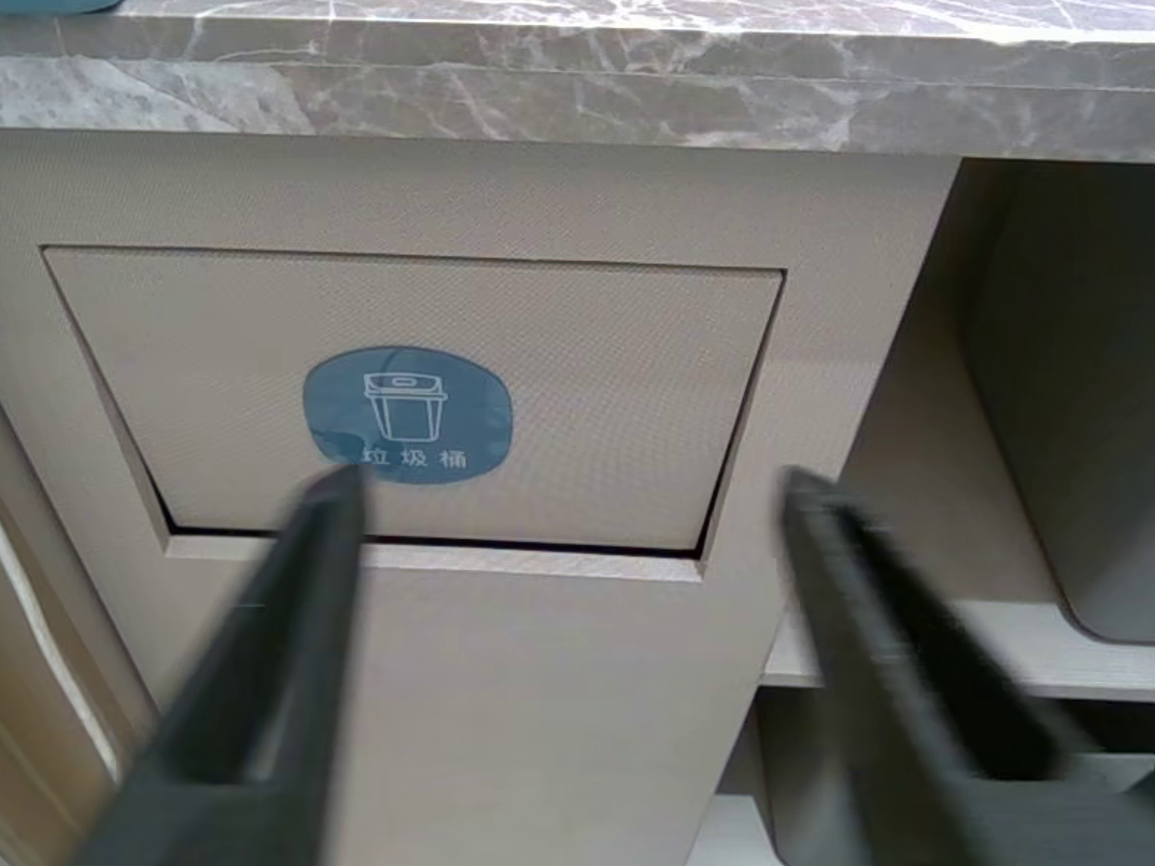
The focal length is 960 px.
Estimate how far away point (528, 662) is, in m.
0.596
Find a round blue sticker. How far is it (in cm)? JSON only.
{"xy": [405, 407], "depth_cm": 45.0}
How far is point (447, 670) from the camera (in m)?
0.611
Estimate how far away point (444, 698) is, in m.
0.637
